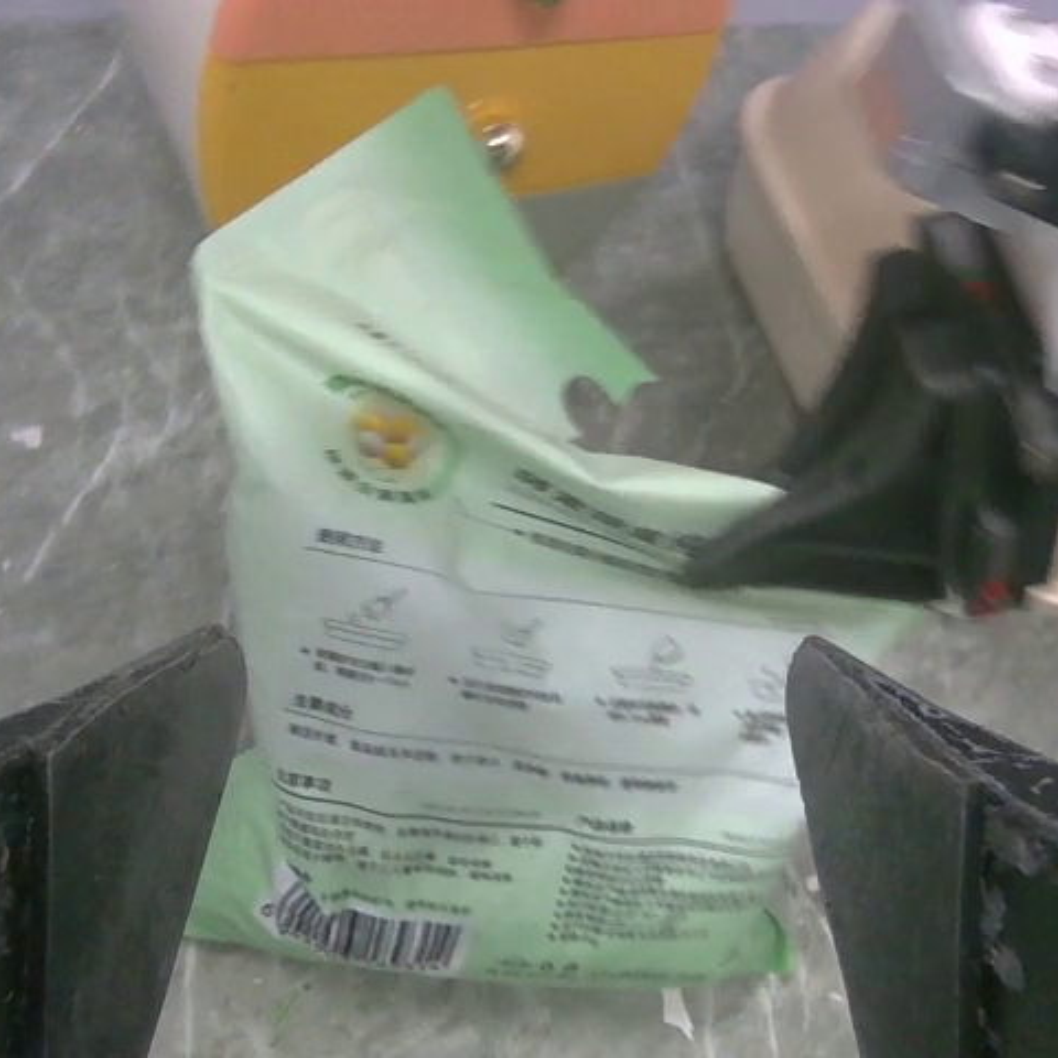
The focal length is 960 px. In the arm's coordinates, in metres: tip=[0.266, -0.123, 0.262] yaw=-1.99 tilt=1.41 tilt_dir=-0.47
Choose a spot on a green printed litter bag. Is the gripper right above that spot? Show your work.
Green printed litter bag: at (510, 805)
Where the gripper would land: (369, 847)
Gap right in the image: about 0.039 m
Gap up in the image: about 0.012 m
Image right, in the arm's axes = (cos(yaw), sin(yaw)) = (cos(-1.99), sin(-1.99)) = (-0.407, -0.913)
Image up, in the arm's axes = (-sin(yaw), cos(yaw)) = (0.913, -0.407)
Move = gap right * image right + gap up * image up = 0.039 * (-0.407, -0.913) + 0.012 * (0.913, -0.407) = (-0.005, -0.040) m
Goal = tip + move = (0.266, -0.123) + (-0.005, -0.040) = (0.261, -0.163) m
Length of the move = sqrt((-0.005)^2 + (-0.040)^2) = 0.040 m
Lined up (within 0.02 m)? 0.040 >= 0.02, so no
